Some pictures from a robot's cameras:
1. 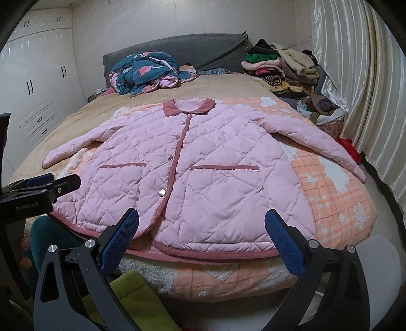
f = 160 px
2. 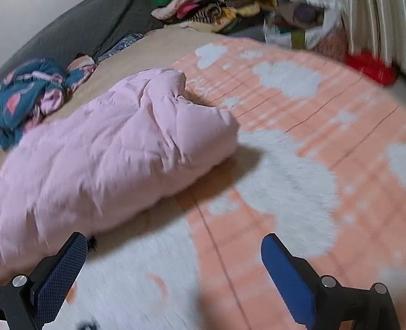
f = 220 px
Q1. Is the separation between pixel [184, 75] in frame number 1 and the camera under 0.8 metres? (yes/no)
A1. no

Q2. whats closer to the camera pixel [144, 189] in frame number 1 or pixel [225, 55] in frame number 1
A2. pixel [144, 189] in frame number 1

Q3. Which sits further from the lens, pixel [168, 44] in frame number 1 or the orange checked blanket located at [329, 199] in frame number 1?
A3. pixel [168, 44] in frame number 1

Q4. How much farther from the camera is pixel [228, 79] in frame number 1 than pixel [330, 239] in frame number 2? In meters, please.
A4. 1.24 metres

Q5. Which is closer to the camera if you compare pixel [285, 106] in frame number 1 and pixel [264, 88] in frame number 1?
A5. pixel [285, 106] in frame number 1

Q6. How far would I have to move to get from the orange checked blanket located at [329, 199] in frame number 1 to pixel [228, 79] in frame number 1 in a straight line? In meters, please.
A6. 1.48 metres

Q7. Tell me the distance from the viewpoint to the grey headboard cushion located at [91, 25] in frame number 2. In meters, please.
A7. 1.41 metres

